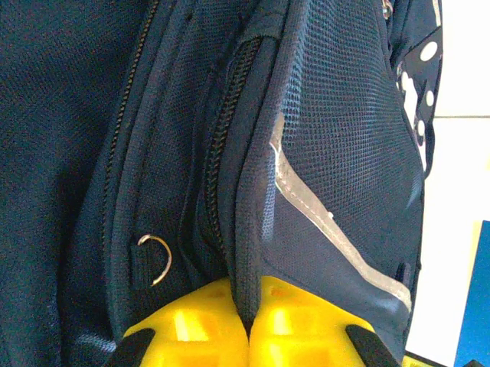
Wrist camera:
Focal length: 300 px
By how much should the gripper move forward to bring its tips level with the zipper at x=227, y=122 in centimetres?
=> 0.9 centimetres
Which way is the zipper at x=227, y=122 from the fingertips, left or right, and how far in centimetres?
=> Left 0.7 centimetres
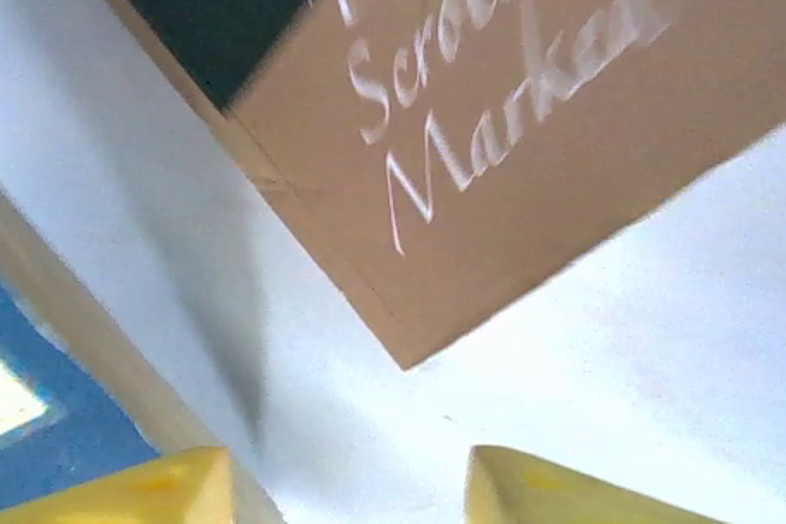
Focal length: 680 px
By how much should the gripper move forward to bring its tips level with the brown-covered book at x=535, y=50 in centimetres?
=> 3.7 centimetres
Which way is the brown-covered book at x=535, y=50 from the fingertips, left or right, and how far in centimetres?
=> Right 2.8 centimetres
